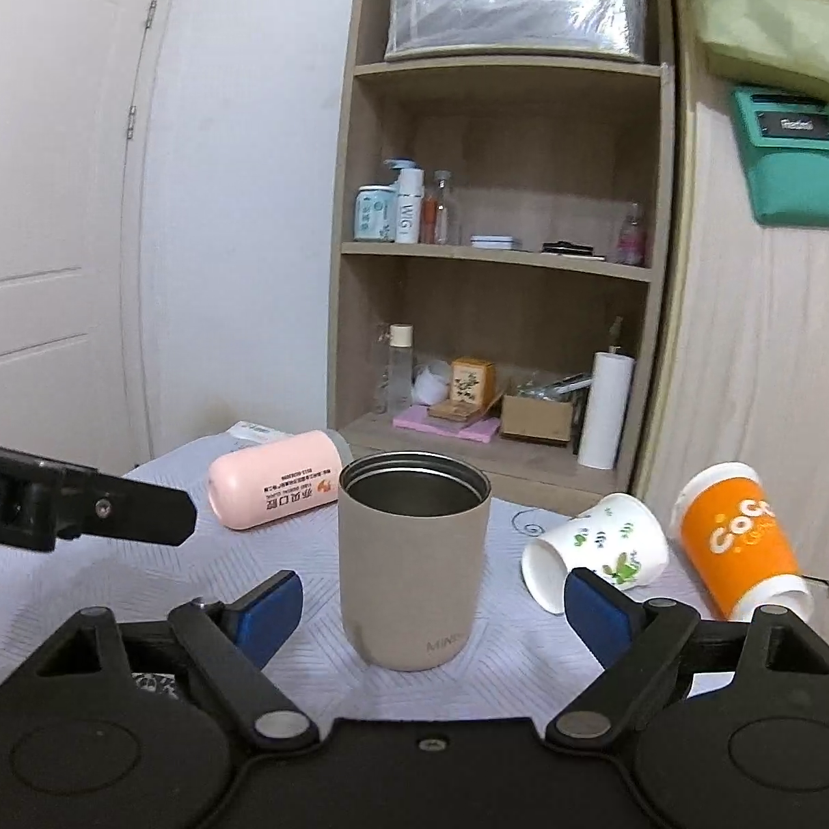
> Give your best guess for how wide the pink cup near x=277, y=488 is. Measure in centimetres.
I'd put it at 6.3 centimetres.
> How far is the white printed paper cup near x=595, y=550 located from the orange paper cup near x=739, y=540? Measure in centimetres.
11.0 centimetres or so.
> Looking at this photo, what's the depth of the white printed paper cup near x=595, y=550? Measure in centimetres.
I'd estimate 30.2 centimetres.
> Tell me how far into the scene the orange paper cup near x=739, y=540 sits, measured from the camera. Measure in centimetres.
I'd say 30.2 centimetres.
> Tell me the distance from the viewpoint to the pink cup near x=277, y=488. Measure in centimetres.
Depth: 37.2 centimetres.
